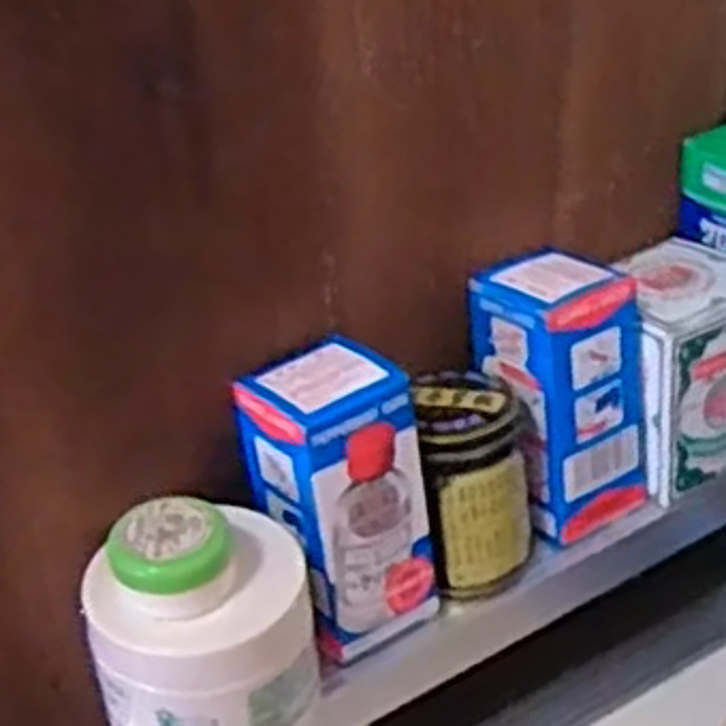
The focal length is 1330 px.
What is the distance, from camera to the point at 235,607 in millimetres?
397

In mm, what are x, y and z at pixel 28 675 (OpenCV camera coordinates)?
(-110, 103, 428)

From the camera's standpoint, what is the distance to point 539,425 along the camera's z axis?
0.47 meters

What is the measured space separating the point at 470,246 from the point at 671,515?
0.437 ft

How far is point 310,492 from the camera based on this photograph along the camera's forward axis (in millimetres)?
414

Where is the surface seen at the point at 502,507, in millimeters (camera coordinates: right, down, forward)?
(49, 50, 464)

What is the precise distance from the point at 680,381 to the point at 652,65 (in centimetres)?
11.4

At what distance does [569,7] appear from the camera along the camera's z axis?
1.484 ft

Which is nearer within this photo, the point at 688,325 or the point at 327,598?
the point at 327,598

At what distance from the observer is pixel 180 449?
0.43m

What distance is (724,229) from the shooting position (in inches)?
20.25

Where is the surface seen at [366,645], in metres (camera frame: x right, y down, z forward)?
(0.001, 0.096, 0.447)

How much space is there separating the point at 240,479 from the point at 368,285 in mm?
78

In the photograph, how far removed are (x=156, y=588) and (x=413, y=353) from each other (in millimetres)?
141

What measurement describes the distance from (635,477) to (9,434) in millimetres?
232

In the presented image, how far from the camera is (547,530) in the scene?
0.49m

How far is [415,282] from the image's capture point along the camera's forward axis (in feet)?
1.53

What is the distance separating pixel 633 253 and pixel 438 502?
14.1 cm

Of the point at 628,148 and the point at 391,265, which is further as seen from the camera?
the point at 628,148

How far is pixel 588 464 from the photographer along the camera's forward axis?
1.587 feet
